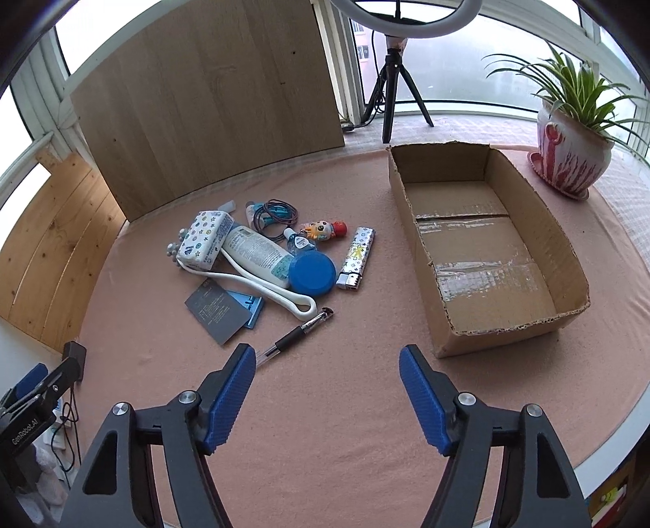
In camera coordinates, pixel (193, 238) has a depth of 11.1 inches.
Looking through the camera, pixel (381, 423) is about 6.4 inches away.
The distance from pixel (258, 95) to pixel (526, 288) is 18.6 inches.
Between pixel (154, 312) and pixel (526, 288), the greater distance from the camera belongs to pixel (154, 312).
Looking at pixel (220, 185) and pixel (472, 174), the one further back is pixel (220, 185).
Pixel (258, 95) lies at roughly 13.0 inches from the camera.
